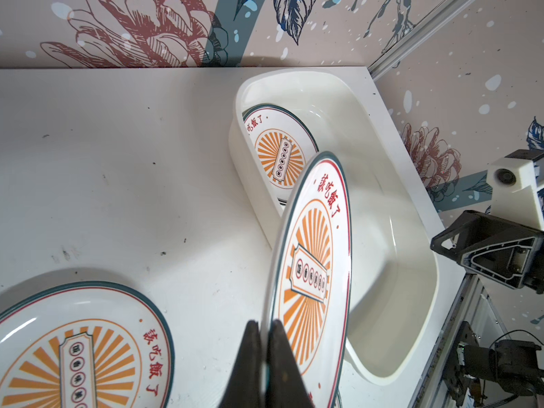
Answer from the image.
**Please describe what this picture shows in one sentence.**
A dark gripper holds a decorated plate near a cream-coloured container on a white surface, with similar plates nearby and a floral-patterned backdrop behind.

**Would you say the spot at pixel (362, 69) lies more than 150 centimetres from where the camera is?**
No

**For this image, is the camera closer to the orange sunburst near (314, 233) or not, when compared with the spot at pixel (423, 383)?**
Yes

**Could you estimate how far the spot at pixel (287, 290) is from the camera?**
Approx. 13.0 centimetres

**Which is nearer in depth, the spot at pixel (465, 356) or the spot at pixel (259, 138)?**
The spot at pixel (259, 138)

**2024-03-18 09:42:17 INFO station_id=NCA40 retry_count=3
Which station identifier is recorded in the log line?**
The recorded station identifier is NCA40.

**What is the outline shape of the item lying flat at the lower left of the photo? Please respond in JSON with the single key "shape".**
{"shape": "round"}

